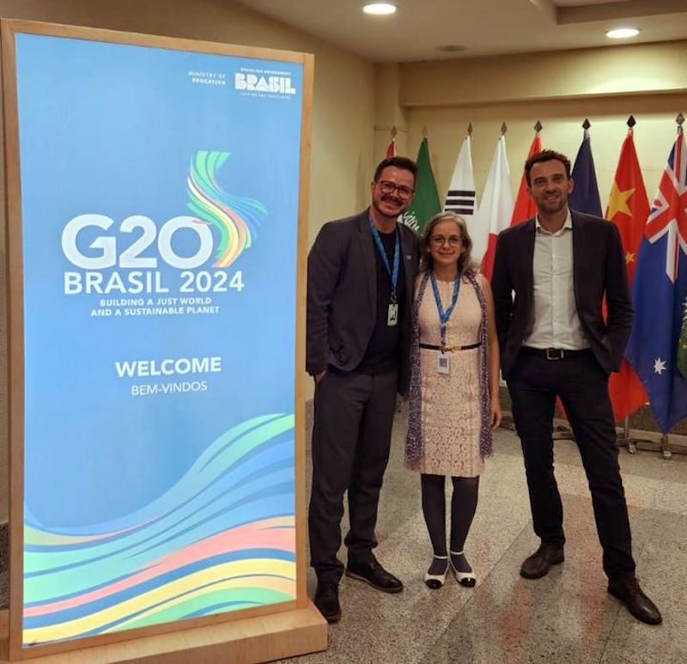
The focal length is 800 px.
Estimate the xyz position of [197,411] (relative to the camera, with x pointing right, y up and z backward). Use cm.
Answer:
(-42, -23, -233)

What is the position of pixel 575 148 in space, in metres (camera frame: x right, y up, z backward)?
(1.50, 1.18, -5.18)

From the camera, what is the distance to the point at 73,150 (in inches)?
81.4

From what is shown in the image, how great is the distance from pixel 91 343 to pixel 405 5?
8.54ft

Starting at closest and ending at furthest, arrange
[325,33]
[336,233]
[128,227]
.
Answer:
[128,227] < [336,233] < [325,33]

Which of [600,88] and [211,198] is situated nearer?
[211,198]

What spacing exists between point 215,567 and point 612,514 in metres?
1.38

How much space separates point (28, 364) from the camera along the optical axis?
6.89ft

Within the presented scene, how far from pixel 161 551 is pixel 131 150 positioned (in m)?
1.13

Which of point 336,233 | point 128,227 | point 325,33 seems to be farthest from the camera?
point 325,33

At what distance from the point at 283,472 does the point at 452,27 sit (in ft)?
9.66

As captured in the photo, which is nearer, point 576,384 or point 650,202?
point 576,384

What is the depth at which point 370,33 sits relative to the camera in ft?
15.0

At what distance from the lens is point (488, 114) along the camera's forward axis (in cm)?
543

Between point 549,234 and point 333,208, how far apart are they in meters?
2.43

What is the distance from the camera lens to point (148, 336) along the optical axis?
223 centimetres

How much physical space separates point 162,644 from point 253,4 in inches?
121

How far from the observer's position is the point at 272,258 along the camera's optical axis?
2.36 meters

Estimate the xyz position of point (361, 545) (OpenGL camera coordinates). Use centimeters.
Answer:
(7, -79, -297)

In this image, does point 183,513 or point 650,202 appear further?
point 650,202

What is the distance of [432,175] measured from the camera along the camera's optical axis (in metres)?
5.43

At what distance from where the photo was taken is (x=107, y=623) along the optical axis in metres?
2.29

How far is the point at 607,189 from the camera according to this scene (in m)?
5.14
